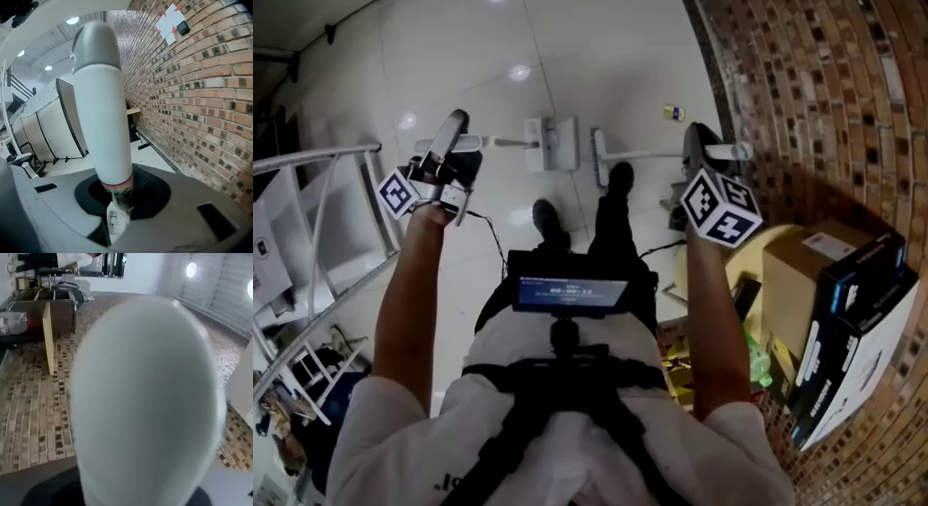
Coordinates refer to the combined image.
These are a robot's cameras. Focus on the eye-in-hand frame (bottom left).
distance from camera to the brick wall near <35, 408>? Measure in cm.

Roughly 117.5 centimeters.

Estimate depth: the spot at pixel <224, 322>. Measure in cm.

Roughly 443.2 centimeters.

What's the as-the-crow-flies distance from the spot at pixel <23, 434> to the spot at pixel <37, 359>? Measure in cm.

Roughly 99.9 centimeters.

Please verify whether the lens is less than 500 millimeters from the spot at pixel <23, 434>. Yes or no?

No.

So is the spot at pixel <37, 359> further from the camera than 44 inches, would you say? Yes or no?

Yes.

